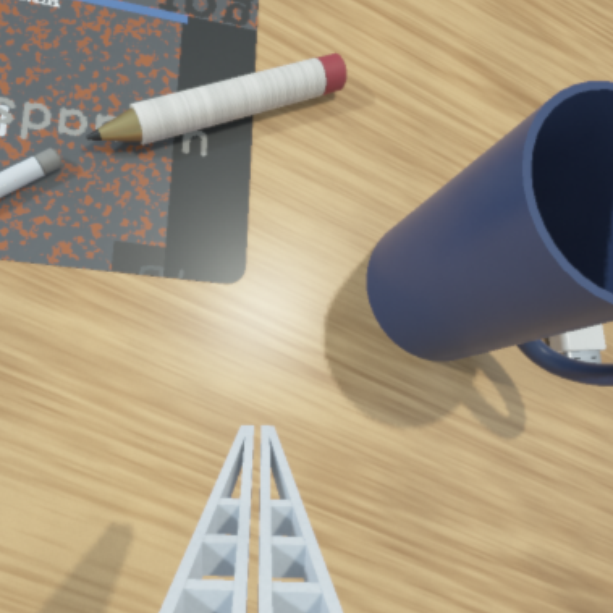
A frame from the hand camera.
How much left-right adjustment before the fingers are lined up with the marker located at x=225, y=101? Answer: 16 mm to the left
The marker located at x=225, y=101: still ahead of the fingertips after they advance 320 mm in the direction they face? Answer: No
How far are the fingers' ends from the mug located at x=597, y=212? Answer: 178 mm
